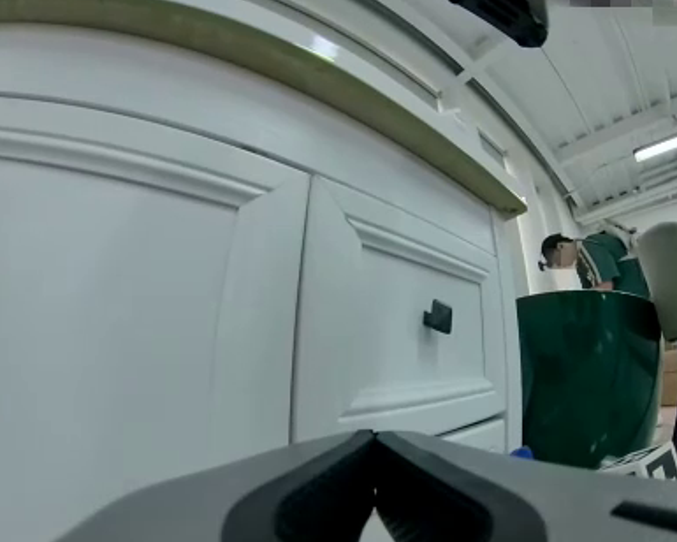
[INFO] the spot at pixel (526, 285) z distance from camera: 1.911 meters
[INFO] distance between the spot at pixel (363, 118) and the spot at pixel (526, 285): 2.275 meters
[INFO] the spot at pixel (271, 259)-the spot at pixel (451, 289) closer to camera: The spot at pixel (271, 259)
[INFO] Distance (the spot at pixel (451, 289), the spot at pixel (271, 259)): 0.204 meters
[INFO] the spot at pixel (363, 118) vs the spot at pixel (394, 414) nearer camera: The spot at pixel (394, 414)
